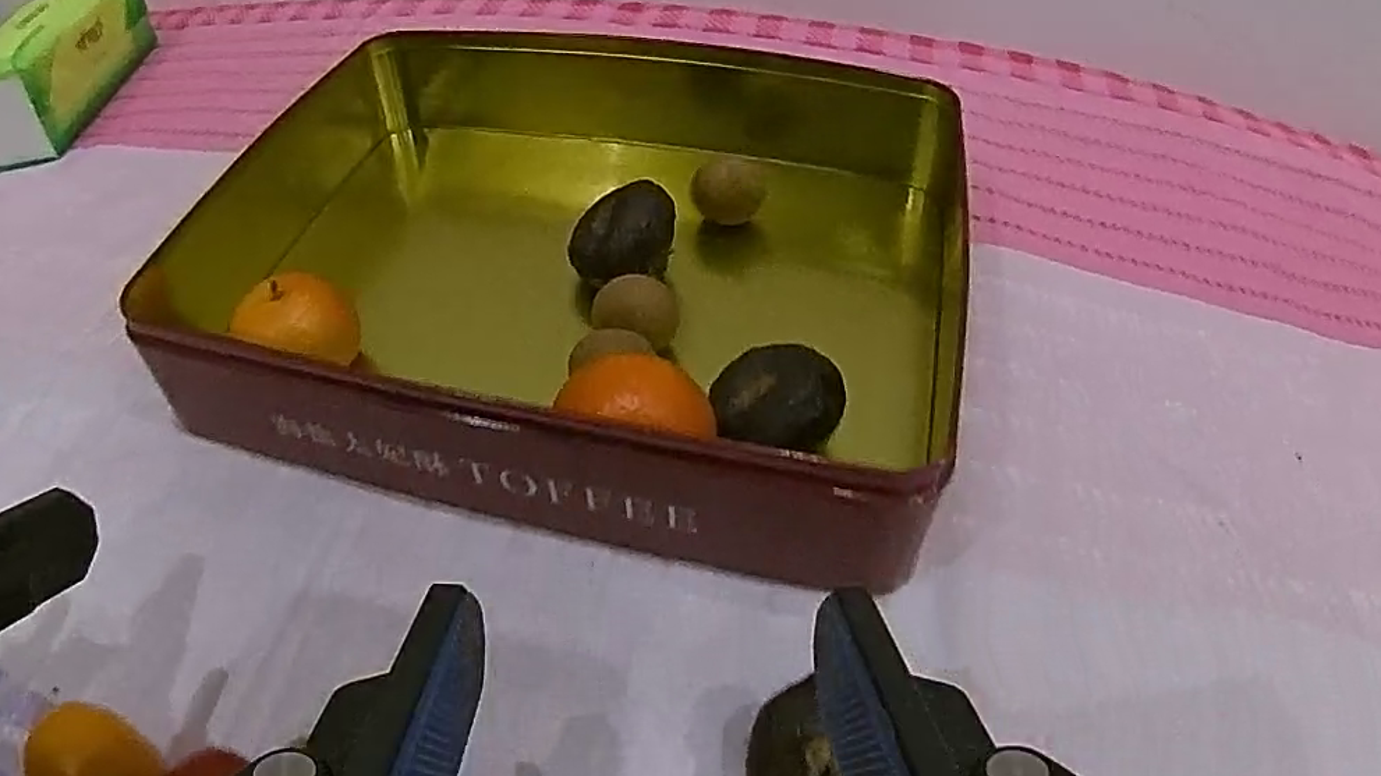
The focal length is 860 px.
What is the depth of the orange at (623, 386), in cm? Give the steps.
Actual span ≈ 3.4 cm
Opposite edges: (569, 377), (709, 402)
Span in pixels = √((709 − 569)² + (402 − 377)²) = 142 px
Depth = focal length × actual span / span in pixels = 860 × 3.4 / 142 = 20.6 cm
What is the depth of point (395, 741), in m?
0.081
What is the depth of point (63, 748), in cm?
14.8
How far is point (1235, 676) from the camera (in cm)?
17.8
